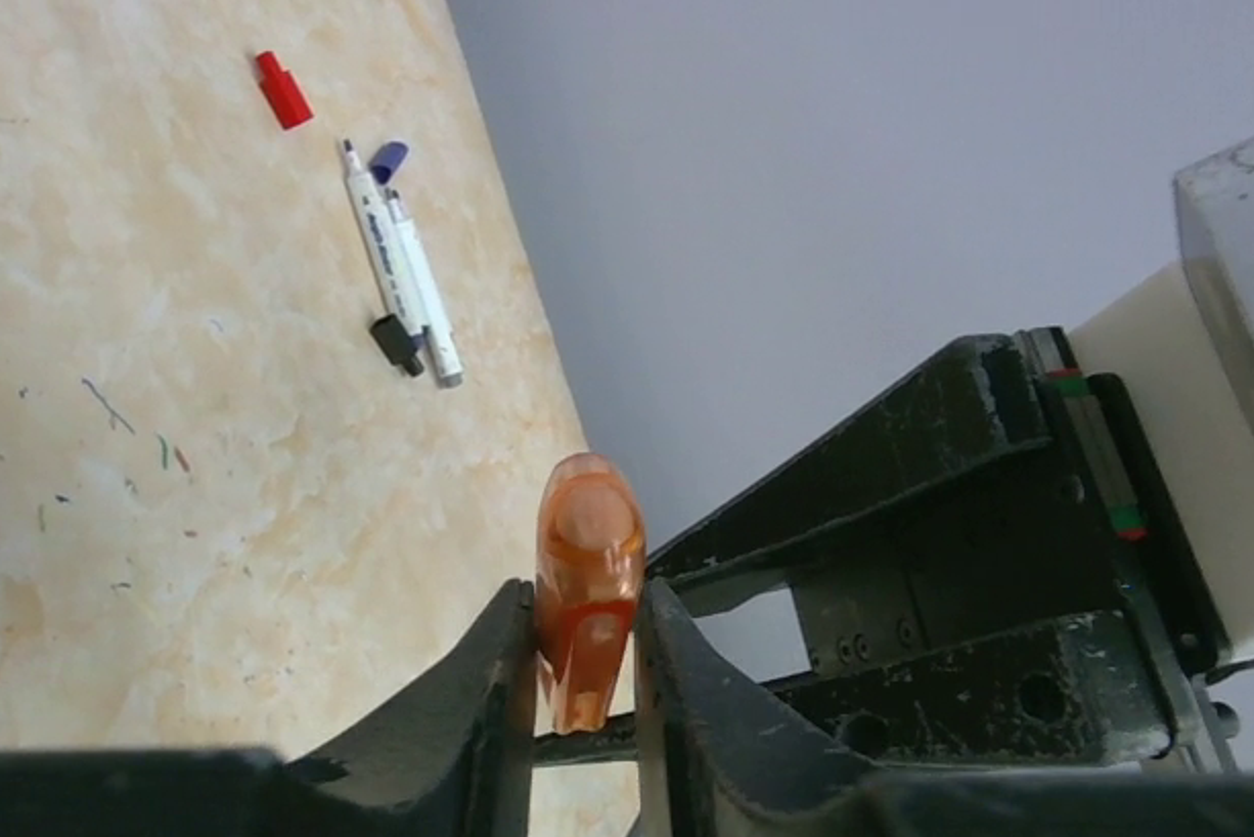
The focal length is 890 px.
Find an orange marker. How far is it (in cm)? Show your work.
Location: (592, 553)
Edge pixels: (537, 591), (639, 596)
Size in pixels = √((639 − 537)² + (596 − 591)²) = 102 px
Physical size ≈ 1.5 cm
Distance = focal length × physical size / size in pixels = 890 × 1.5 / 102 = 13.1 cm
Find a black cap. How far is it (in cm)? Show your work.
Location: (393, 338)
Edge pixels: (379, 319), (417, 375)
Size in pixels = √((417 − 379)² + (375 − 319)²) = 68 px
Physical size ≈ 3.4 cm
Distance = focal length × physical size / size in pixels = 890 × 3.4 / 68 = 44.5 cm
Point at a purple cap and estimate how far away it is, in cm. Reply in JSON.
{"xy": [387, 160], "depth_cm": 48.1}
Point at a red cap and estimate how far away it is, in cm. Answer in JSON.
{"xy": [279, 86], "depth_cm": 41.0}
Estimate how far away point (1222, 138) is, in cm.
53.0
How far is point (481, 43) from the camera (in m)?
0.684
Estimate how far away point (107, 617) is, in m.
0.286
